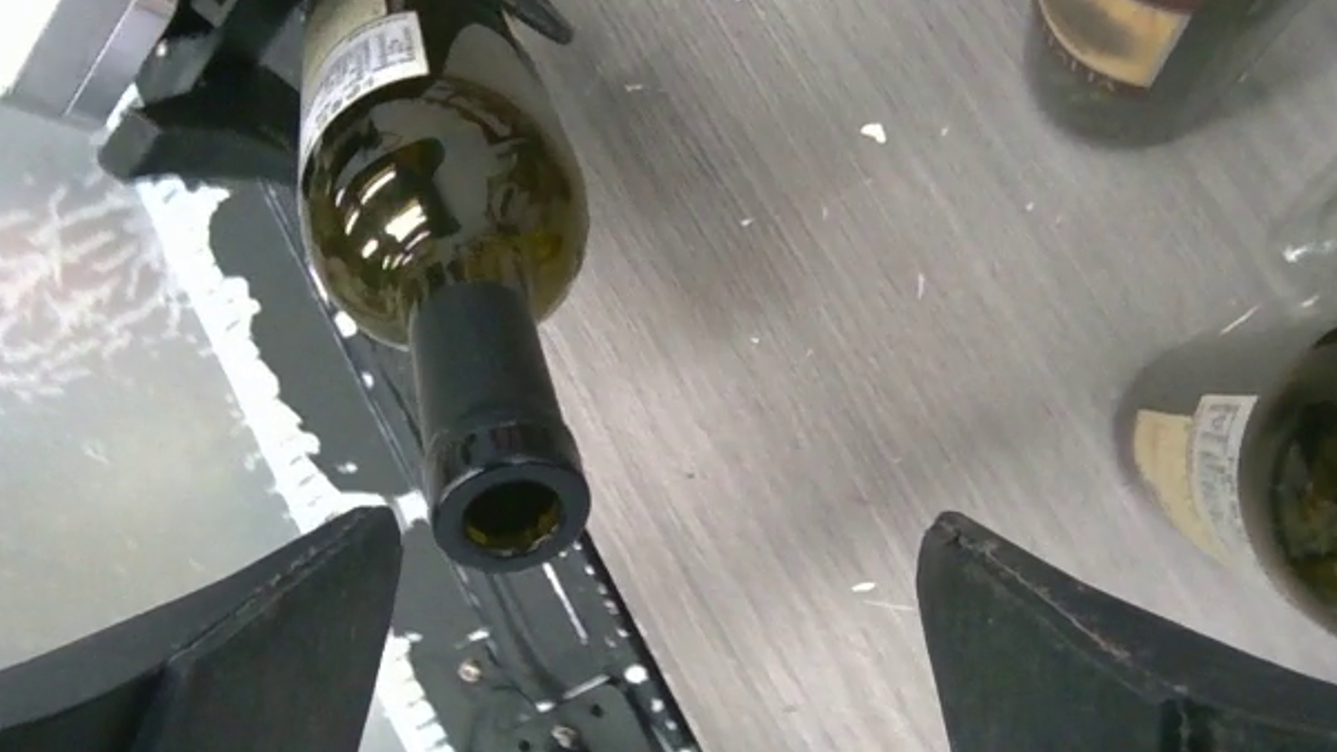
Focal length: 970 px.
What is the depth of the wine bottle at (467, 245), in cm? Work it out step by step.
Physical span ≈ 6.8 cm
Edges: (308, 247), (584, 245)
Span in pixels = √((584 - 308)² + (247 - 245)²) = 276 px
Distance from the camera = focal length × physical span / span in pixels = 970 × 6.8 / 276 = 23.9 cm
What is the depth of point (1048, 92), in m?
0.35
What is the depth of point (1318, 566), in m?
0.18
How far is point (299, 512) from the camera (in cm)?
47.1
